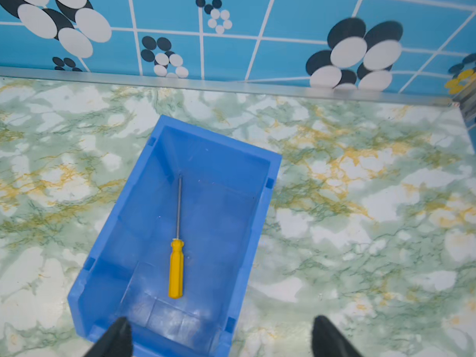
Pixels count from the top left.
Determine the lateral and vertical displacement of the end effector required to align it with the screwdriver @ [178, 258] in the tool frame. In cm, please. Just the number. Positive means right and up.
(-4.3, -14.7)
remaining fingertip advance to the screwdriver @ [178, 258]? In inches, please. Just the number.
8.1
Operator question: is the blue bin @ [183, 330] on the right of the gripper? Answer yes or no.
No.
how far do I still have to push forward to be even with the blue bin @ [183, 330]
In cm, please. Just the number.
15.6
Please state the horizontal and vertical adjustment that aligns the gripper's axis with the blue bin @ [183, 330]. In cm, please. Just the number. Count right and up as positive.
(-3.5, -21.3)
